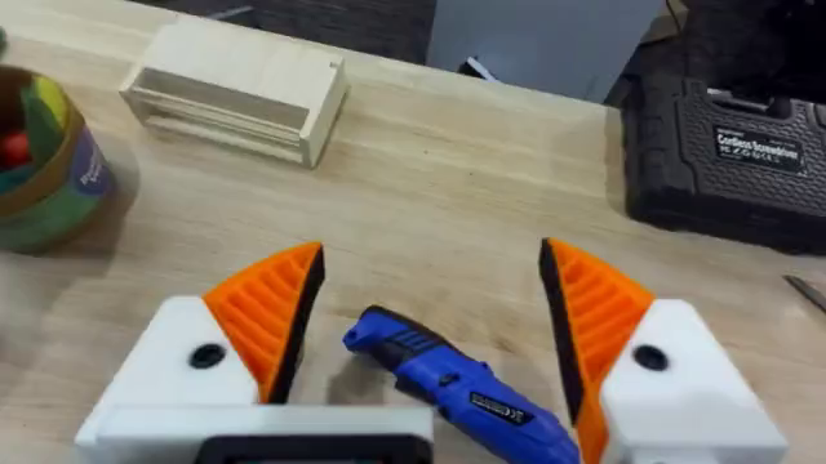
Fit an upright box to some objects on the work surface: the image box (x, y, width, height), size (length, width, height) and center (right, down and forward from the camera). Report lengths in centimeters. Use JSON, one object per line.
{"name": "wooden box", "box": [120, 15, 227, 153], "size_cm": [19.3, 11.5, 5.2], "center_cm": [-17.1, -14.4, 48.4]}

